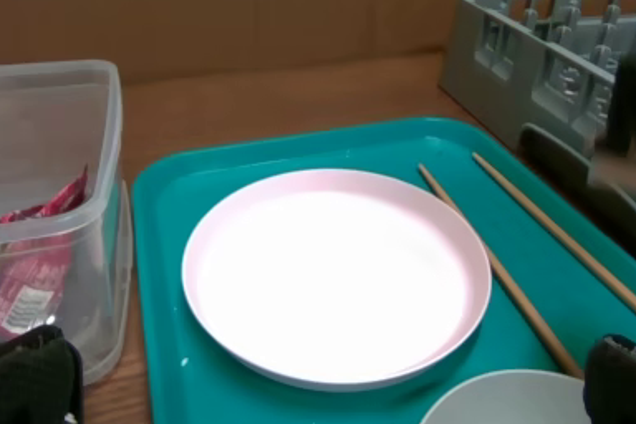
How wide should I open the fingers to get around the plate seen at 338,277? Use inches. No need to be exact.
roughly 7 in
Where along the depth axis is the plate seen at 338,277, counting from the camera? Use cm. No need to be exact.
roughly 34 cm
